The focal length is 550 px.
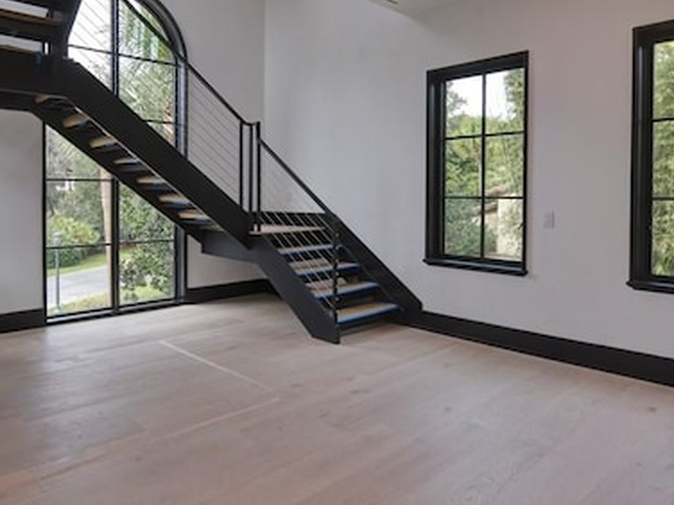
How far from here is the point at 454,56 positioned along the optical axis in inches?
183

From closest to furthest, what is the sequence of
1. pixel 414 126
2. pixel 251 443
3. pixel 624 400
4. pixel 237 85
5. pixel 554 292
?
pixel 251 443 → pixel 624 400 → pixel 554 292 → pixel 414 126 → pixel 237 85

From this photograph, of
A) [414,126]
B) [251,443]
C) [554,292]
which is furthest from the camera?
[414,126]

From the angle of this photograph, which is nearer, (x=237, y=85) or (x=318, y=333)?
(x=318, y=333)

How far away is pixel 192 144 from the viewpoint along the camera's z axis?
19.8 ft

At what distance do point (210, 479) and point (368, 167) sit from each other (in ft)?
11.8

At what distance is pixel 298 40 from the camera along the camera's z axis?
6152 millimetres

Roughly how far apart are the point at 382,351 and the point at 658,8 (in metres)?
3.09

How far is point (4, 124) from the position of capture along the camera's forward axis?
466 centimetres

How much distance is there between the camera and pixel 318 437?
2897 millimetres

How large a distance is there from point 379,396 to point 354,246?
7.52 ft

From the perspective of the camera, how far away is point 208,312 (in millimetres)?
5819

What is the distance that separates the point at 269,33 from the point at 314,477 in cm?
554

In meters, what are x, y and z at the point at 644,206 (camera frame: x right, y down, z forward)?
(2.09, -0.32, 3.77)

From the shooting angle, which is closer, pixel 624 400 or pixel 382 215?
pixel 624 400

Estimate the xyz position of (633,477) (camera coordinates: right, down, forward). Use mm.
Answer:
(1314, 987, 2579)

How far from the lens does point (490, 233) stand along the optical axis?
4640mm

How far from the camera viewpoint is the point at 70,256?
5.27 meters

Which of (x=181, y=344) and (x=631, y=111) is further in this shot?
(x=181, y=344)

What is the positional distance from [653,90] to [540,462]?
2587 millimetres

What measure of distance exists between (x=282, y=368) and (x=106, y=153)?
2484 mm

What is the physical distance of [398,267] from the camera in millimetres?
5230

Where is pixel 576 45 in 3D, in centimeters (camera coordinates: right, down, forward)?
(174, -152, 392)
